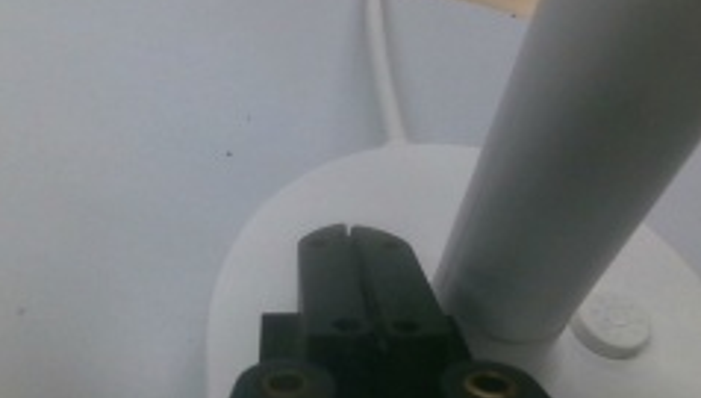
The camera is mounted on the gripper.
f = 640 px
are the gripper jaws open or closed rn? The jaws look closed, with just a thin gap between them.
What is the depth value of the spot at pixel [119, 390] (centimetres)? 13.0 centimetres
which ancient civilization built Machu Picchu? Machu Picchu was built by the Inca.
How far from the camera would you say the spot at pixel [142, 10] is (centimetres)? 22.4 centimetres
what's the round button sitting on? It's on the round white base, next to the thick post.
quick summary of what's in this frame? A dark gripper is over a round white base with a thick grey-white post, a round button and a white cable, all on a pale surface.
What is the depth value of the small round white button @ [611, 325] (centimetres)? 11.7 centimetres
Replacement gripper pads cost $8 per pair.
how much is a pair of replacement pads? A pair of replacement pads costs $8.
